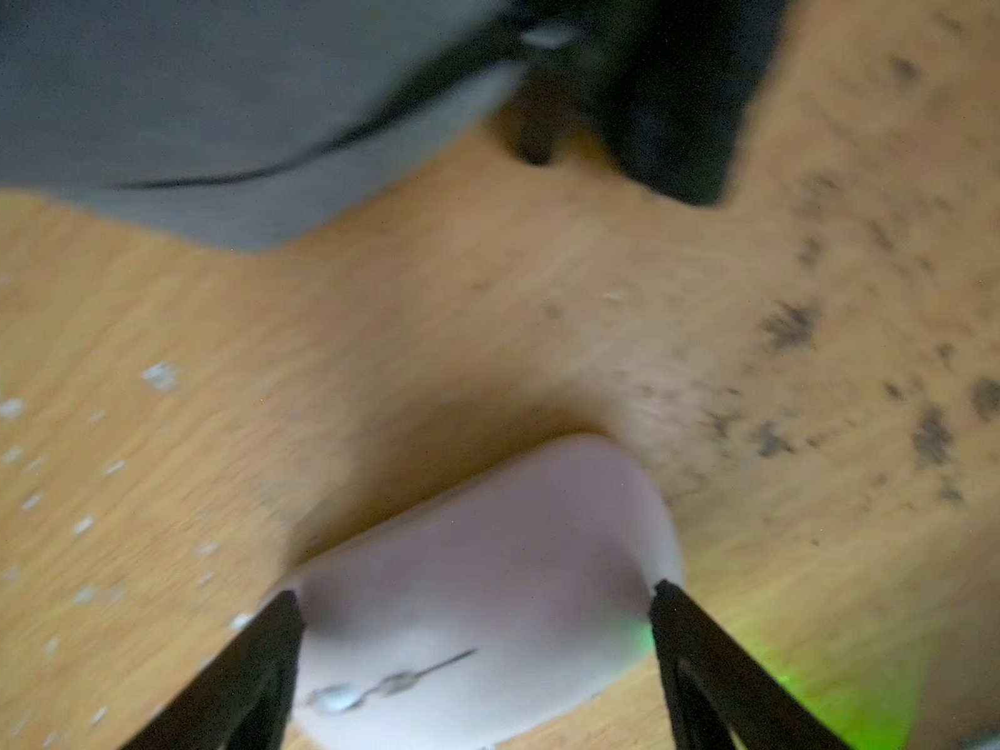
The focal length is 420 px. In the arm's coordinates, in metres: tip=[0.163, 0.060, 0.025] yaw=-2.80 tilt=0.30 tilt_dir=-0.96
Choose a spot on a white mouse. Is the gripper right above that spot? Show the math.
White mouse: at (482, 553)
Where the gripper would land: (461, 613)
Error right in the image ≈ 0.004 m
Error up in the image ≈ 0.012 m
Image right, in the arm's axes = (cos(yaw), sin(yaw)) = (cos(-2.80), sin(-2.80)) = (-0.942, -0.335)
Image up, in the arm's axes = (-sin(yaw), cos(yaw)) = (0.335, -0.942)
Move = error right × image right + error up × image up = 0.004 × (-0.942, -0.335) + 0.012 × (0.335, -0.942) = (0.000, -0.013) m
Target = tip + move = (0.163, 0.060) + (0.000, -0.013) = (0.163, 0.047) m
Distance to move = √(0.000² + (-0.013)²) = 0.013 m
Lined up (within 0.02 m)? 0.013 < 0.02, so yes
